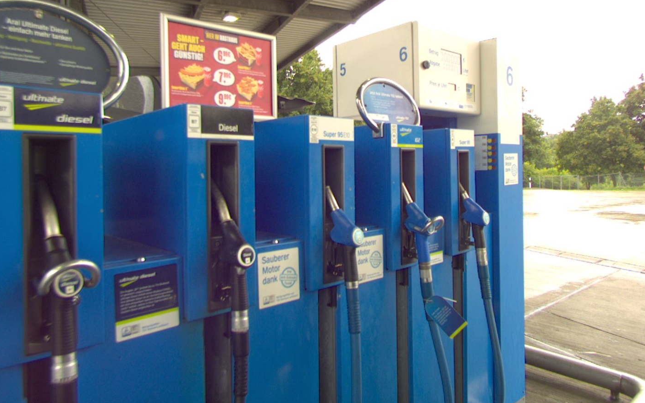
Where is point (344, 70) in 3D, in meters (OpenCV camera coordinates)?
(0.11, -0.62, 2.20)

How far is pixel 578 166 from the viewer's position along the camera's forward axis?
57.5 meters

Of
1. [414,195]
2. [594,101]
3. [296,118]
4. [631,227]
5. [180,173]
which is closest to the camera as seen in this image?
[296,118]

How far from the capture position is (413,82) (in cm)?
185

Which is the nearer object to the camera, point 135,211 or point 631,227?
point 135,211

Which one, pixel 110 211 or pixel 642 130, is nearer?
pixel 110 211

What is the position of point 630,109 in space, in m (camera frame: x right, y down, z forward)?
(35.70, -10.28, 53.07)

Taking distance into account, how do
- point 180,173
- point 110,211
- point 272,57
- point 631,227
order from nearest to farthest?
point 272,57, point 180,173, point 110,211, point 631,227

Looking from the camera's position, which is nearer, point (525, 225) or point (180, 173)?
point (180, 173)

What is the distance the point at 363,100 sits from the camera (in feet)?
6.13

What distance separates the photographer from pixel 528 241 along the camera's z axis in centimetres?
966

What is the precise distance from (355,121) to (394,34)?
0.70 meters

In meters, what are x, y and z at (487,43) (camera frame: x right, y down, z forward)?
(0.78, -0.73, 2.15)

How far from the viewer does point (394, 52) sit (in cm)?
194

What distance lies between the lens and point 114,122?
1.06 meters

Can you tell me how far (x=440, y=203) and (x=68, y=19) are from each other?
21.0 metres

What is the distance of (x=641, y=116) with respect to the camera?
54443 millimetres

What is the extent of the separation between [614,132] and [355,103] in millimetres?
56071

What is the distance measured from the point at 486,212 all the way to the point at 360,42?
618 inches

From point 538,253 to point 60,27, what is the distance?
897 centimetres

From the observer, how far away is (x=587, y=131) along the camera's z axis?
51348mm

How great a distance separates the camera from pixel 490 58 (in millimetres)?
2198

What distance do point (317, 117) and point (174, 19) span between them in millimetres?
559
